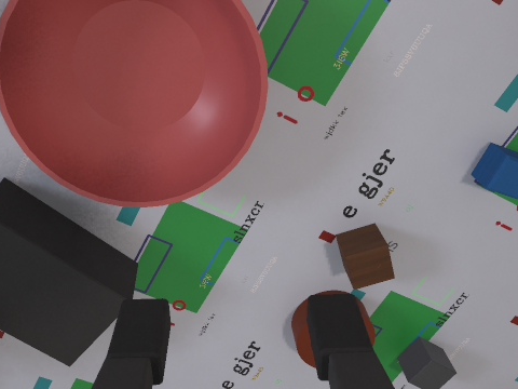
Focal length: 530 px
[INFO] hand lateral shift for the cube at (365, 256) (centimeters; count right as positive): 7.5
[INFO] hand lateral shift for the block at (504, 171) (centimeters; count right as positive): 14.5
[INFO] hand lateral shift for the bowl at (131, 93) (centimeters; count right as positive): -5.1
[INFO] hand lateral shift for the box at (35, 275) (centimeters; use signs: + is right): -10.2
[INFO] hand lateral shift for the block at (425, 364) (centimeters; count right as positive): 12.6
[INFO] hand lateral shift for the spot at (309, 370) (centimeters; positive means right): 5.5
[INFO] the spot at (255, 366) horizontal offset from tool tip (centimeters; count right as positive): 1.7
